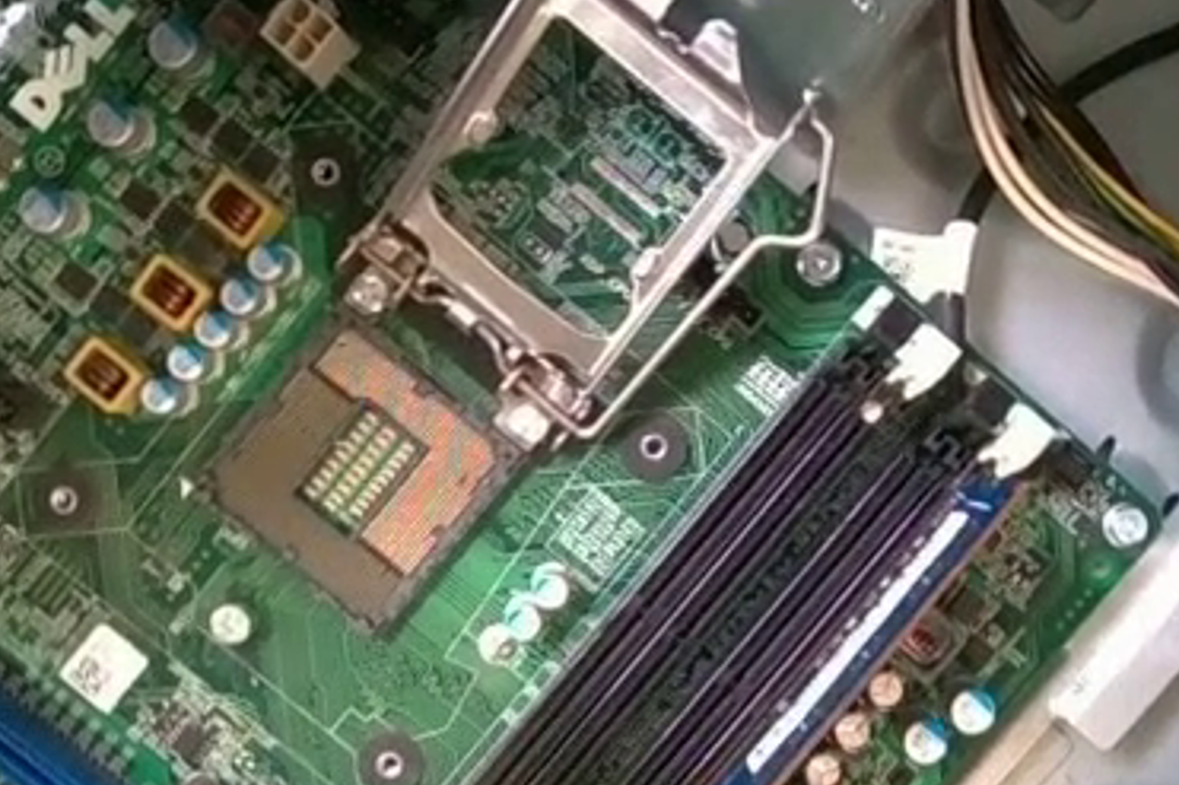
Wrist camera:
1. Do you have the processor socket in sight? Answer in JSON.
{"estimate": true}
